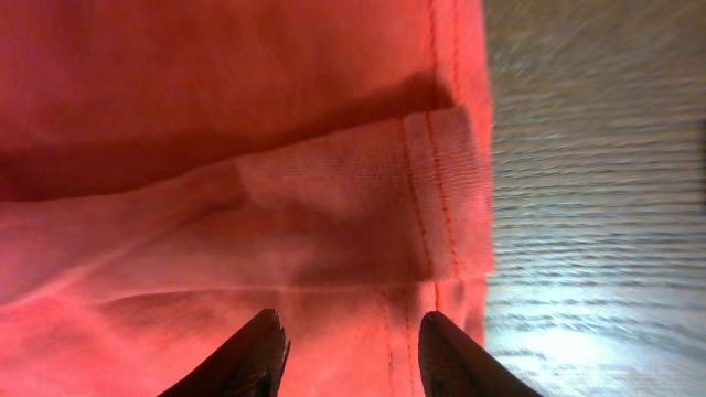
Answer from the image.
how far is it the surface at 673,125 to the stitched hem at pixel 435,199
0.064 m
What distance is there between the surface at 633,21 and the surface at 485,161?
0.048 m
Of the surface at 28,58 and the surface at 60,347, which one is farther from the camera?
the surface at 60,347
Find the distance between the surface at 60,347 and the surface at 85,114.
0.088 m
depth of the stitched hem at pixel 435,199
0.094 m
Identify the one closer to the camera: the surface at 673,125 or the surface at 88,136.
the surface at 673,125
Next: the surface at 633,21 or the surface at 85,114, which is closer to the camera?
the surface at 633,21
